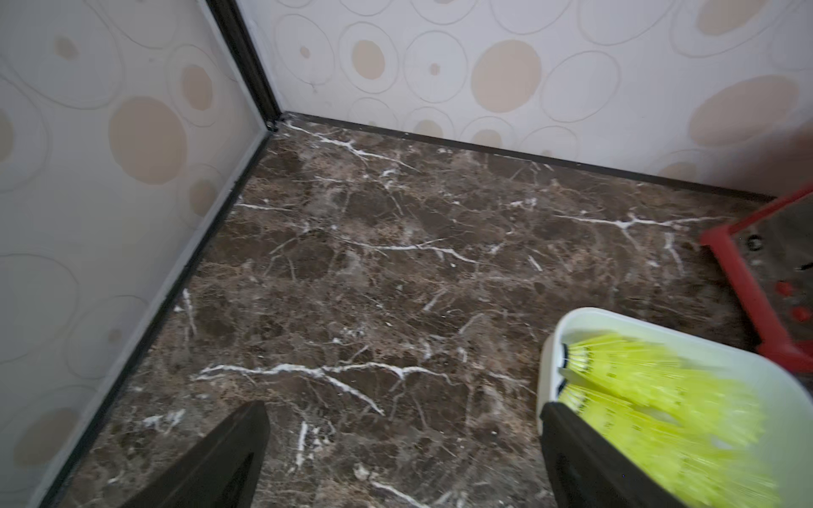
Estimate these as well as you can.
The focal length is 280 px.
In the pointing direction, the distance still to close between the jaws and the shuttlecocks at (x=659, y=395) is 14 cm.
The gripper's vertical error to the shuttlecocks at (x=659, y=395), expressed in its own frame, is 17 cm down.
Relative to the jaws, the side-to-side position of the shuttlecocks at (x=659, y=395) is 27 cm right.
